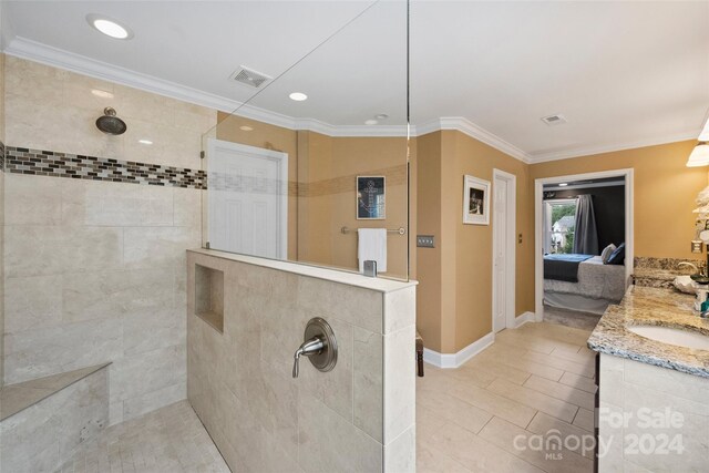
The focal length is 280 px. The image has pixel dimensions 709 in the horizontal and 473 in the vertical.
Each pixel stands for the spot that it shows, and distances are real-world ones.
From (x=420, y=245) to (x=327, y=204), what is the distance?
169 cm

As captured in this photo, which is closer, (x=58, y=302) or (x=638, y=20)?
(x=638, y=20)

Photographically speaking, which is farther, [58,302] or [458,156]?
[458,156]

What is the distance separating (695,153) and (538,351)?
230cm

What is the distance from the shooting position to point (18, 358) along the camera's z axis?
1659mm

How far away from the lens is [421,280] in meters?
2.93

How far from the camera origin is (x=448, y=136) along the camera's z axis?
278 centimetres

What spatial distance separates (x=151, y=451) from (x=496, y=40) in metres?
3.19

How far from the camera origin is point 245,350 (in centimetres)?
149

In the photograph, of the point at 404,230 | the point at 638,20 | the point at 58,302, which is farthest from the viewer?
the point at 58,302

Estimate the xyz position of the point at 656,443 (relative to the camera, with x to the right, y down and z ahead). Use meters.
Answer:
(1.10, 0.75, 1.03)

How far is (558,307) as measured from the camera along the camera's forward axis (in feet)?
15.4

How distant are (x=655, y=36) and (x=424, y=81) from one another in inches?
49.8

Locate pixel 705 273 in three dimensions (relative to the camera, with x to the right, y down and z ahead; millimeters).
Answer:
(3197, 333, 2584)

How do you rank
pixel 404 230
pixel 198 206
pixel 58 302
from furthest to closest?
pixel 198 206, pixel 58 302, pixel 404 230

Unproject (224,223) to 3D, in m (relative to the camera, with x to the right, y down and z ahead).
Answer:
(-0.99, -0.10, 2.15)

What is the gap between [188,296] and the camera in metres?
2.22

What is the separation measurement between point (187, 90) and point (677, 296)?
4118 millimetres

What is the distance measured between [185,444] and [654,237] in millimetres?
4851

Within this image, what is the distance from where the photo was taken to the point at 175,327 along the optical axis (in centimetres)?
219

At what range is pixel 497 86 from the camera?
2.15m

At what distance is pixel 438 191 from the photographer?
9.13 feet

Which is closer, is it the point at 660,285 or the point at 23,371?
the point at 23,371
